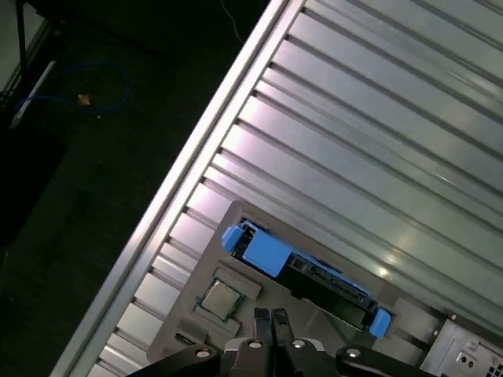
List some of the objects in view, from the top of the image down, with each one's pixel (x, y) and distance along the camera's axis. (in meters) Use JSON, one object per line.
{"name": "blue cable", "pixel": [75, 67], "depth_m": 1.171}
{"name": "blue and black fan module", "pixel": [307, 277], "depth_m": 0.205}
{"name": "gray plastic tray", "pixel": [185, 320], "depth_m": 0.342}

